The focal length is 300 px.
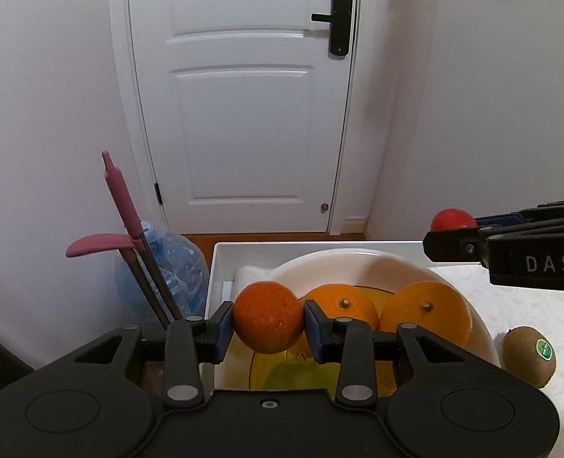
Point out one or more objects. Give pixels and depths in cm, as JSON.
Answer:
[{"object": "white bowl", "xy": [357, 258], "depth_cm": 23.7}]

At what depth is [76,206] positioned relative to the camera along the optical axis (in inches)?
26.59

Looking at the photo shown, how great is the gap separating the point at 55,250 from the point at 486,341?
823 mm

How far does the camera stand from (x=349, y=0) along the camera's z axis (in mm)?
740

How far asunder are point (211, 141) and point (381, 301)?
39.44 inches

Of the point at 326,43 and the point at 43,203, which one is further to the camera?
the point at 326,43

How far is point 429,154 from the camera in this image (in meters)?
0.823

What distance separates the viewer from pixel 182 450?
41 mm

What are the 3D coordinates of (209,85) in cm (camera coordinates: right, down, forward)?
(-25.1, -51.0, 93.3)

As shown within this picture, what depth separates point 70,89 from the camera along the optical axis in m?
0.579

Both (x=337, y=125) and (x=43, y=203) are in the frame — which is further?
(x=337, y=125)

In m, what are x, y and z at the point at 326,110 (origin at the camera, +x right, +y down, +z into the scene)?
(0.167, -0.441, 1.026)

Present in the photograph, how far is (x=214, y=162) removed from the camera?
1145mm

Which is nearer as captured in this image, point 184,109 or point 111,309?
point 111,309

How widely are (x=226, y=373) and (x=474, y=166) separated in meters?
0.725

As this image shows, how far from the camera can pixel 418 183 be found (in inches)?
35.79

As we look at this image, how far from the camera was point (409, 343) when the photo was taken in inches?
3.25

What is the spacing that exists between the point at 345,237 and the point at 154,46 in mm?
1182
